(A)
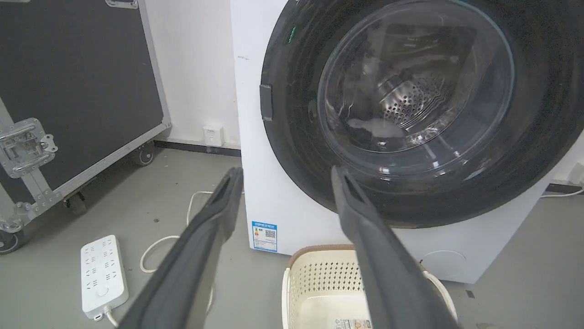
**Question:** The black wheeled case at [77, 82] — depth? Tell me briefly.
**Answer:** Approximately 67.3 centimeters.

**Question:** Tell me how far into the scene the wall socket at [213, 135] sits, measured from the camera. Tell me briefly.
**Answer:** Around 113.4 centimeters.

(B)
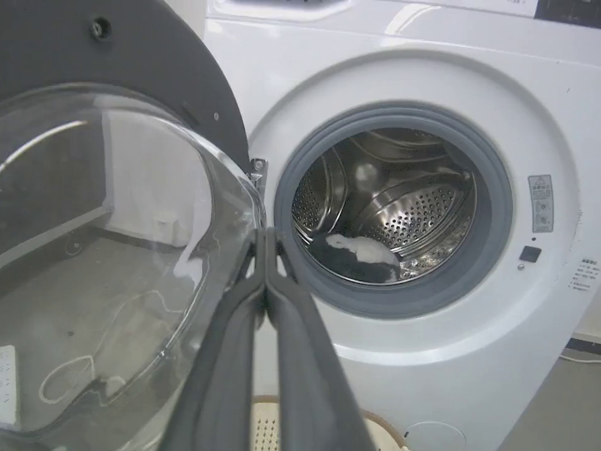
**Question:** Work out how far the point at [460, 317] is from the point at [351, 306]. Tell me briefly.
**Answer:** The distance is about 17.0 centimeters.

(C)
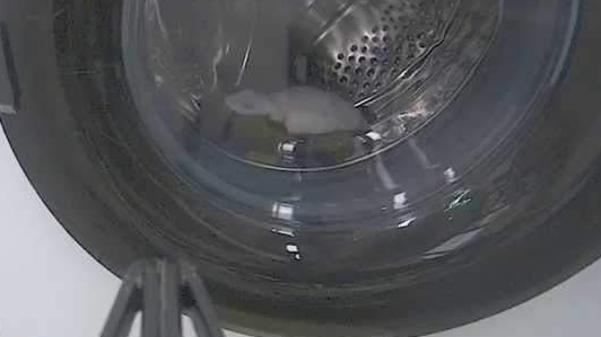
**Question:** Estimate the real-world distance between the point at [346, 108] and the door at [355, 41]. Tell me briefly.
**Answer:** Somewhere around 5.4 centimeters.

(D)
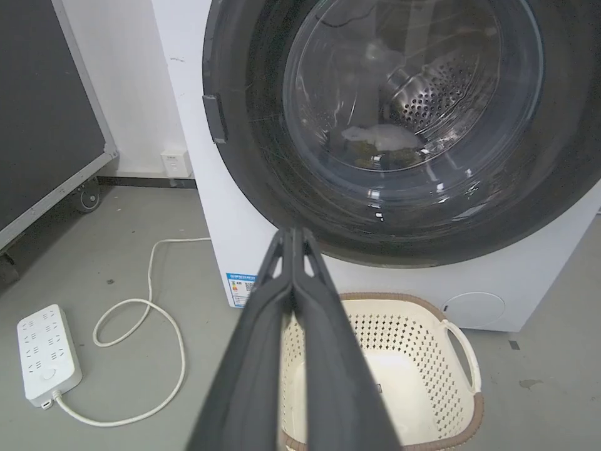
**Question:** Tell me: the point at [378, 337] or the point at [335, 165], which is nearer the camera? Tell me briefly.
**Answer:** The closer one is the point at [335, 165].

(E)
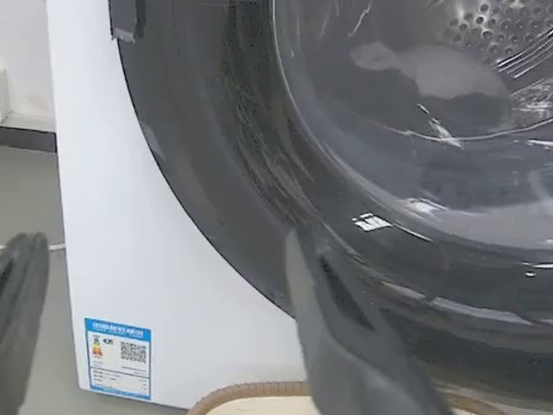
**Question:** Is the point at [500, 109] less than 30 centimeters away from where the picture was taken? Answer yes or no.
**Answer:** no

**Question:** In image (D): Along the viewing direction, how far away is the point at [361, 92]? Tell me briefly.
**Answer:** That's 41.3 centimeters.

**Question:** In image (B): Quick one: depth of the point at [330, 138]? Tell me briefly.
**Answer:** It's roughly 44.1 centimeters from the lens.

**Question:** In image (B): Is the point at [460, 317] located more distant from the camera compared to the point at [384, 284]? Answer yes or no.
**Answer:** no

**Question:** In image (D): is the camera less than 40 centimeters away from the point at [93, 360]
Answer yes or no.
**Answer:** no

